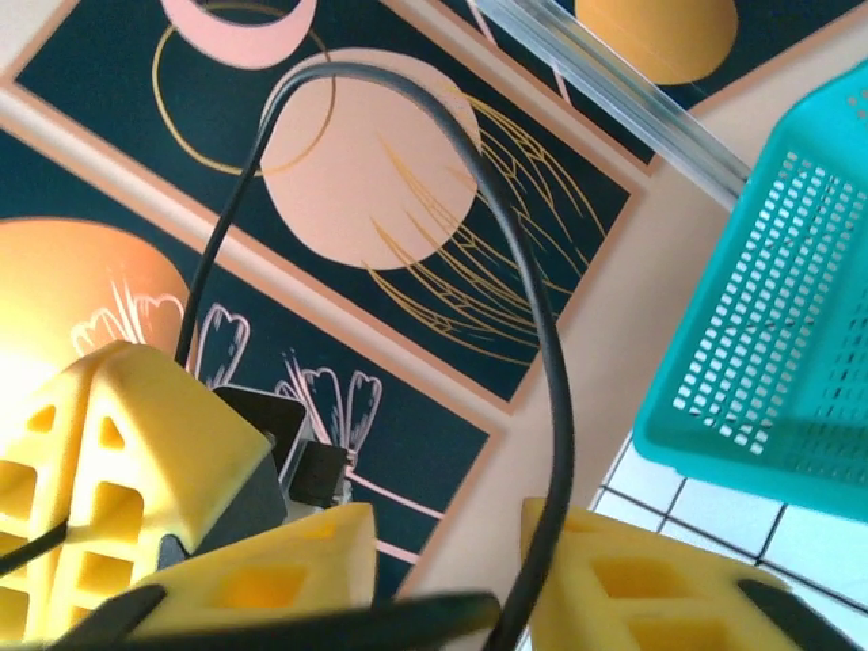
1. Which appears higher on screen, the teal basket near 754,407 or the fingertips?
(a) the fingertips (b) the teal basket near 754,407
b
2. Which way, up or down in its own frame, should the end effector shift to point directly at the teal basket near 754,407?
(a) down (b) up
a
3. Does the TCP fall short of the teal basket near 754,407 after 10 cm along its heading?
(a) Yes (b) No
a
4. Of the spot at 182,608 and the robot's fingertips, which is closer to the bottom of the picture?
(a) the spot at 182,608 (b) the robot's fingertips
a
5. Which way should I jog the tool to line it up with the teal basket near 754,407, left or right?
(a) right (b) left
a
